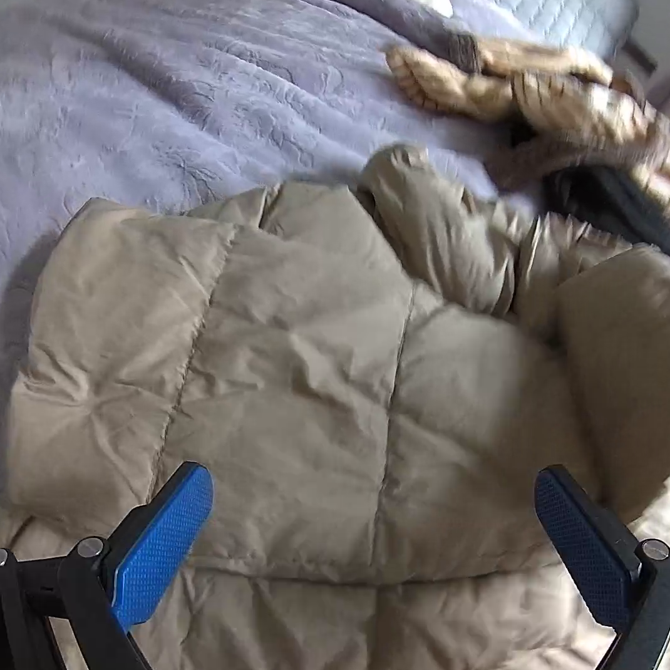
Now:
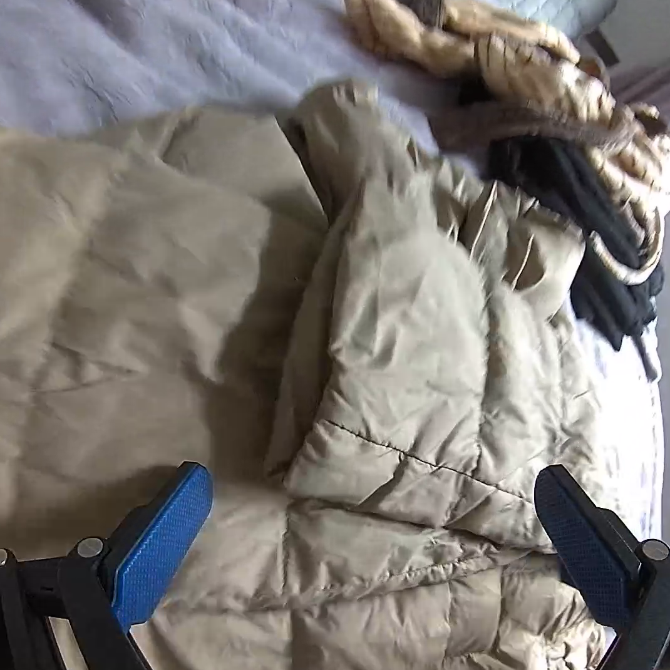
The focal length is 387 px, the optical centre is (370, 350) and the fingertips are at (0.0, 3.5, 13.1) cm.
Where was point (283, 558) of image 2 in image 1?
[373, 535]
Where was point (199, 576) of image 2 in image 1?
[300, 544]
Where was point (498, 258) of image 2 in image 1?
[552, 285]
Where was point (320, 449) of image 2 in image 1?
[405, 442]
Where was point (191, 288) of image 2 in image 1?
[297, 322]
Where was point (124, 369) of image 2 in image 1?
[248, 385]
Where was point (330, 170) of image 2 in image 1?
[398, 225]
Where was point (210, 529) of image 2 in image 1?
[314, 505]
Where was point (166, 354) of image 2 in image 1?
[280, 371]
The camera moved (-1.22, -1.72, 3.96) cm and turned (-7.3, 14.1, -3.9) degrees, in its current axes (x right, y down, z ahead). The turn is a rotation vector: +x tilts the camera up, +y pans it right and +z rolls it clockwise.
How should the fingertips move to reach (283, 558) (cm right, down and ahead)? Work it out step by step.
Match in image 1: (373, 535)
Lens distortion: too large to triangulate
Depth by eye: about 13.7 cm
Right of the camera: about -3.5 cm
Down from the camera: about 8.4 cm
From the fingertips = (right, down, depth) - fingertips = (-3.5, 8.4, 13.7) - (0.0, 3.5, 13.1) = (-3.5, 4.9, 0.6) cm
Between the fingers? no
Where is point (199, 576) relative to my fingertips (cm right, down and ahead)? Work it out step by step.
Match in image 1: (300, 544)
Lens distortion: too large to triangulate
Depth by eye: about 11.5 cm
Right of the camera: about -6.3 cm
Down from the camera: about 8.3 cm
From the fingertips = (right, down, depth) - fingertips = (-6.3, 8.3, 11.5) - (0.0, 3.5, 13.1) = (-6.3, 4.8, -1.6) cm
Between the fingers? no
